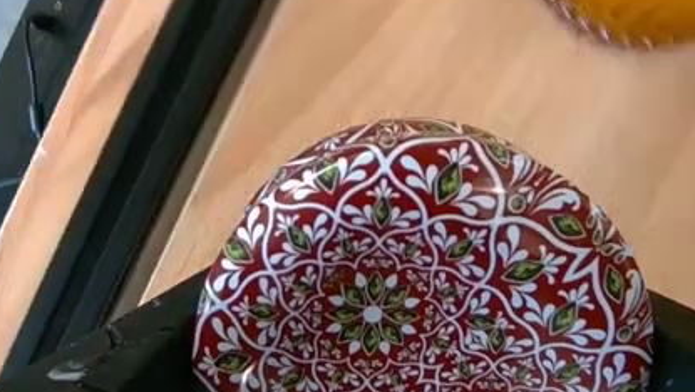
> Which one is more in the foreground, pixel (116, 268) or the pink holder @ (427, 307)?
The pink holder @ (427, 307) is nearer the lens.
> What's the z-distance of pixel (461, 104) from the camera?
13.0 centimetres, roughly.
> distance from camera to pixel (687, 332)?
Around 7.4 centimetres.
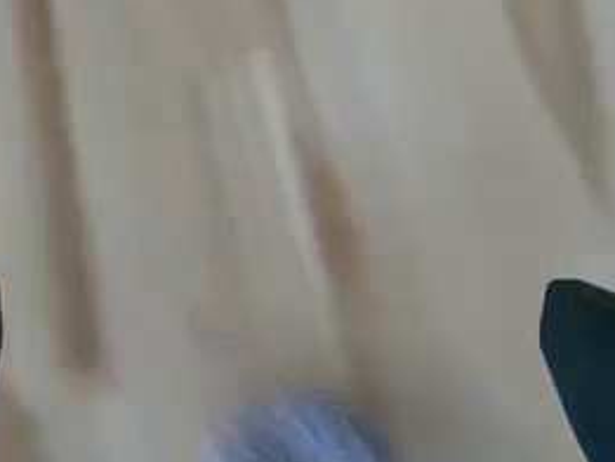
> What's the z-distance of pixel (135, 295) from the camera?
30.4 centimetres, roughly.
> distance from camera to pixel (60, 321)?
Around 30.3 centimetres.
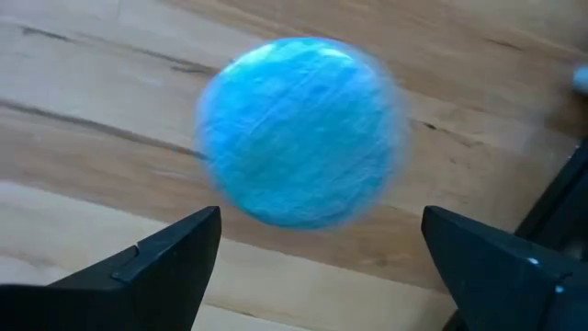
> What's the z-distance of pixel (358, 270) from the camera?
16.8 centimetres, roughly.
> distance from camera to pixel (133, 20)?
Around 11.7 centimetres.
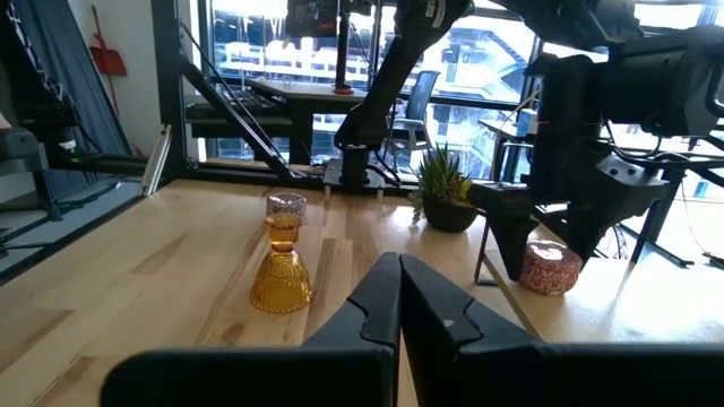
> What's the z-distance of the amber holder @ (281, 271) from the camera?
38.5 centimetres, roughly.
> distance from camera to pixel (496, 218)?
Around 33.4 centimetres.
